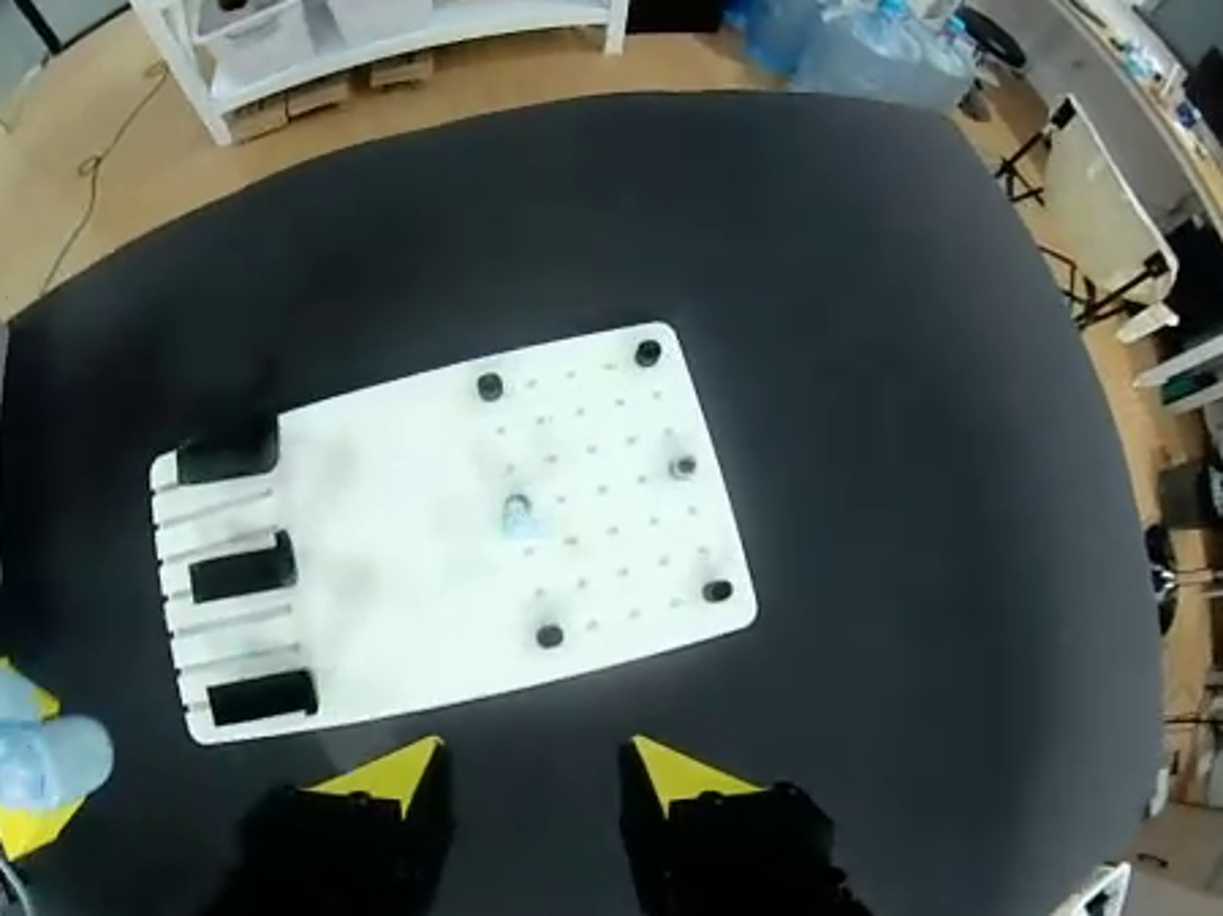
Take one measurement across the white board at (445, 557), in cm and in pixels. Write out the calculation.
Physical size ≈ 15.8 cm
Edges: (401, 381), (480, 698)
Apparent size = √((480 - 401)² + (698 - 381)²) = 327 px
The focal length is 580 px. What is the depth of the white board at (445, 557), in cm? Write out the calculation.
Distance = focal length × physical size / apparent size = 580 × 15.8 / 327 = 28.0 cm
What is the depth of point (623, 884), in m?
0.251
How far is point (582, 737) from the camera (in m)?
0.260
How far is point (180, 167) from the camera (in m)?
1.124
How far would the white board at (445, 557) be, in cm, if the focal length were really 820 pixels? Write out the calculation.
Distance = focal length × physical size / apparent size = 820 × 15.8 / 327 = 39.6 cm
